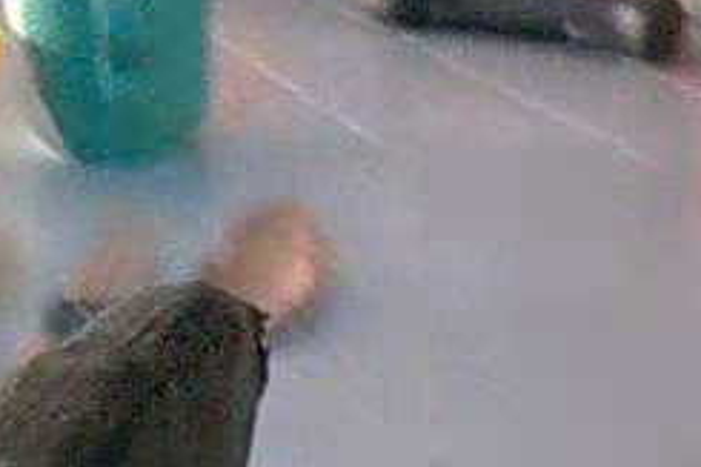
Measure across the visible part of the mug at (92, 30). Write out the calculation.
Physical size ≈ 7.3 cm
Opposite edges: (12, 30), (204, 30)
Size in pixels = 204 - 12 = 192 px
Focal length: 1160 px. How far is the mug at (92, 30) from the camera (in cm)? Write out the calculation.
Distance = focal length × physical size / size in pixels = 1160 × 7.3 / 192 = 44.1 cm
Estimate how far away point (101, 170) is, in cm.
47.0
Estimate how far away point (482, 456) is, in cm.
30.7
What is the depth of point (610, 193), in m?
0.50
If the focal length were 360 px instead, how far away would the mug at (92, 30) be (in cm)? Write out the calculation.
Distance = focal length × physical size / size in pixels = 360 × 7.3 / 192 = 13.7 cm
